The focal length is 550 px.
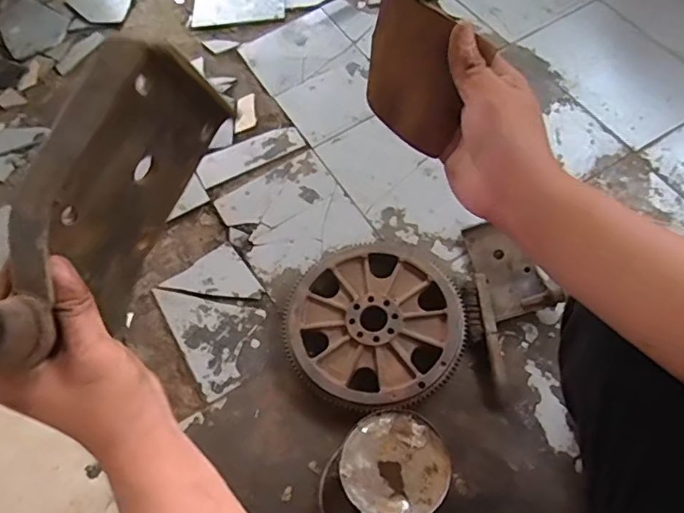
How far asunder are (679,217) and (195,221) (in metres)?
0.914

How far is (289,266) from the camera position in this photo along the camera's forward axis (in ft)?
3.491

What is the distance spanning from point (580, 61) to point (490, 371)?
68.5 centimetres

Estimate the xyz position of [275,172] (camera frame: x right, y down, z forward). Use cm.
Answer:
(-14.2, -17.7, 115.7)

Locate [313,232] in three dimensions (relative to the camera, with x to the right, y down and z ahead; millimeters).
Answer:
(-58, -47, 1084)

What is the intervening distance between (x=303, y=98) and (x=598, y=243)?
3.137ft

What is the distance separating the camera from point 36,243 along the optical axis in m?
0.302

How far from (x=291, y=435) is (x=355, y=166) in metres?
0.559

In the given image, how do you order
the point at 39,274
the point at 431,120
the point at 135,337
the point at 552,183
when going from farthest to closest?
the point at 135,337
the point at 431,120
the point at 552,183
the point at 39,274

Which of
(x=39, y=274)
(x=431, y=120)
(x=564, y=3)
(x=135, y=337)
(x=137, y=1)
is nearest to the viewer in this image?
(x=39, y=274)

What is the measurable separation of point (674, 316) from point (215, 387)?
75.1 cm

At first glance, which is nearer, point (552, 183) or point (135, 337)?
point (552, 183)

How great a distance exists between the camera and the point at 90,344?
1.029 ft

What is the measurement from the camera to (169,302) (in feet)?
3.402

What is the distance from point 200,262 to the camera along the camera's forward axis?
1.068 meters

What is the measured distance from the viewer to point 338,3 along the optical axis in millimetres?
1359

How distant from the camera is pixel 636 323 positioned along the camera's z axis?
410 mm

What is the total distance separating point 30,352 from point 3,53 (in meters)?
1.358

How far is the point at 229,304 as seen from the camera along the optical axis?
3.369ft

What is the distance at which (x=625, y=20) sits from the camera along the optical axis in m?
1.157

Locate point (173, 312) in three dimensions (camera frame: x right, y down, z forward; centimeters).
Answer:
(-32.1, 10.8, 102.7)

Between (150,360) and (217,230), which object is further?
(217,230)

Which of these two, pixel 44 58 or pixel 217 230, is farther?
pixel 44 58
